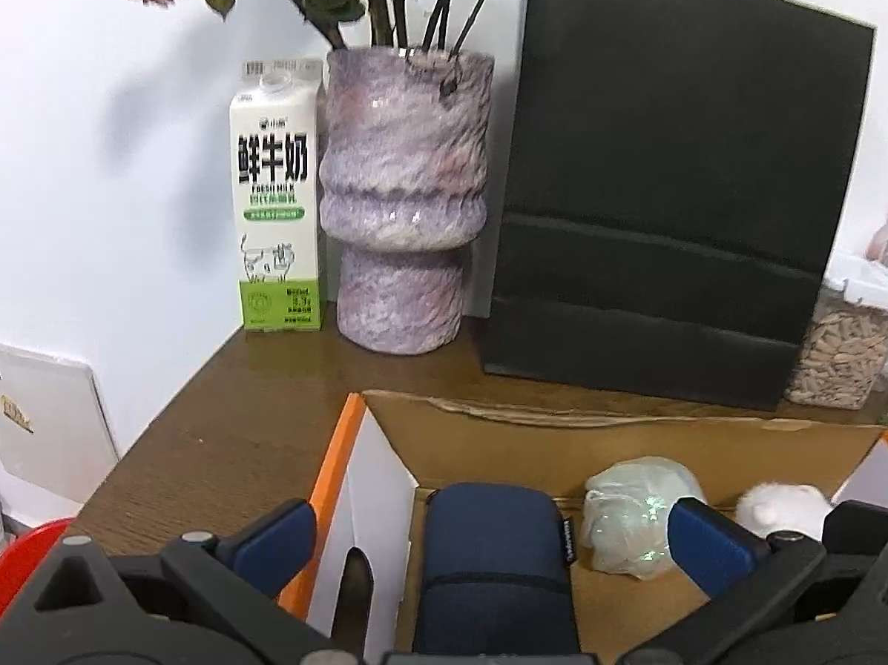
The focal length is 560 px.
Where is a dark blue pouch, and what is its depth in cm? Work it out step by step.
Position in the image: (495, 568)
Opposite edges: (421, 568), (568, 568)
Size in the image = 568 - 421 = 147 px
Actual size ~ 6.8 cm
Distance = focal length * actual size / size in the image = 560 * 6.8 / 147 = 25.9 cm
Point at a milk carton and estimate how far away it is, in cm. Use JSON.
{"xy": [276, 197], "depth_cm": 40.9}
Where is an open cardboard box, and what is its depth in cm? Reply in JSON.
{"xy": [595, 442], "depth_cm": 29.3}
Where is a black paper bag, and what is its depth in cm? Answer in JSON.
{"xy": [669, 197], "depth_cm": 36.9}
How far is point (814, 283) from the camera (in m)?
0.375
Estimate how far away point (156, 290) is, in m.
0.577
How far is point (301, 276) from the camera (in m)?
0.448
